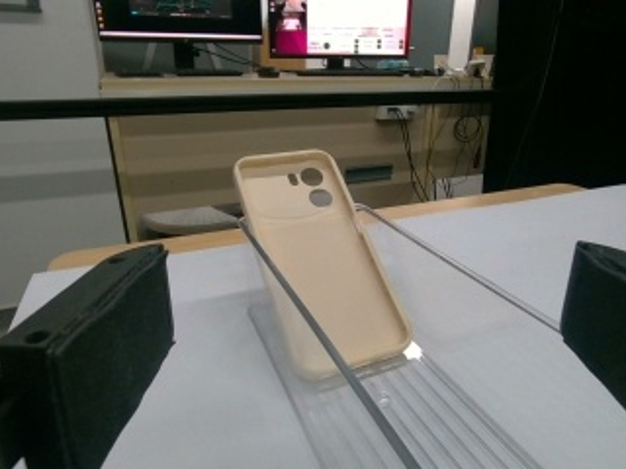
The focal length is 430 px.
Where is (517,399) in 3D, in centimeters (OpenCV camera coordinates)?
(11.7, 9.5, 23.9)

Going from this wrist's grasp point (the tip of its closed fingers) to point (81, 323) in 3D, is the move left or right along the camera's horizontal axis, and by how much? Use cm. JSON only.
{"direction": "left", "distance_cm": 4.6}

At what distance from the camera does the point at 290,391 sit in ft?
0.804

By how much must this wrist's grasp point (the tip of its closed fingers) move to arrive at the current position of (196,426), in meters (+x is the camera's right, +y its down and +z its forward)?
(-0.074, 0.096, 0.115)

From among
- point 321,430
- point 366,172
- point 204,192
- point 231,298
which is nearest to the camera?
point 321,430

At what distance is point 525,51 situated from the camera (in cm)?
142.5

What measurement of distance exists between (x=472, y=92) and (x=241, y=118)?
769mm

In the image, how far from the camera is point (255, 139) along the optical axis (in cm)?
149.2

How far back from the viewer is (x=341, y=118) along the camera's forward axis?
1.574 m

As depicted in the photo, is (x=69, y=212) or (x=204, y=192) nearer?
(x=69, y=212)

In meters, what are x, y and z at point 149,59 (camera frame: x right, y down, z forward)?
(-0.728, -0.781, 1.894)

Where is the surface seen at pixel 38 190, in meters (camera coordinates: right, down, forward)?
(-0.817, -0.131, 1.266)

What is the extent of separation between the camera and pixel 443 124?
1756 millimetres

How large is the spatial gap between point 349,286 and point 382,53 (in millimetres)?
1831

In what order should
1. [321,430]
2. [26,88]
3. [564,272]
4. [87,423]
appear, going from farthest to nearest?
[26,88], [564,272], [321,430], [87,423]

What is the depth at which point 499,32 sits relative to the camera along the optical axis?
140.4 centimetres

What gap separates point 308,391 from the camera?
9.64 inches

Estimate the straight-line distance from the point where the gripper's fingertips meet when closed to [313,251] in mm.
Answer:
184

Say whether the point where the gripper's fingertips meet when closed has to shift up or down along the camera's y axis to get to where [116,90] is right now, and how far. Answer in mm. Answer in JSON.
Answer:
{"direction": "up", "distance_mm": 433}

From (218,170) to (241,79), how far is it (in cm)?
32.1

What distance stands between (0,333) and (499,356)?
1.499 m

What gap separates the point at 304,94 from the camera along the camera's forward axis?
1171mm

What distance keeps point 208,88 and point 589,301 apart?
1.416 meters

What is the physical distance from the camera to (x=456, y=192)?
6.267ft

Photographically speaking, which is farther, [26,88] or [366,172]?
[366,172]

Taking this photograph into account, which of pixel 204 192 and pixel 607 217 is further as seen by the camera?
pixel 204 192

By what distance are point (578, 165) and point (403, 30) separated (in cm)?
92.6
